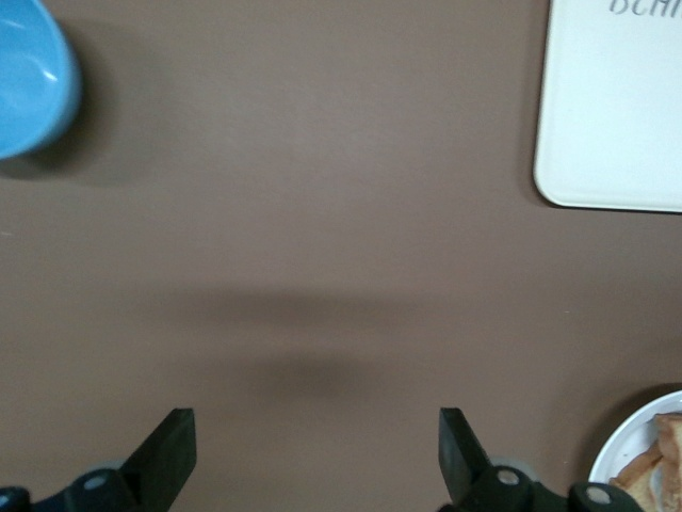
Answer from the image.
Seen from the gripper's frame, the fingertips reach the blue bowl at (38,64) by moving 24 centimetres to the left, 20 centimetres up and 18 centimetres forward.
With the gripper as reference, the white plate at (631,440) sits to the right.
From the hand camera's perspective, the white plate at (631,440) is offset from the gripper centerline by 15 centimetres down.
The camera sees the white plate at (631,440) at a depth of 43 centimetres.
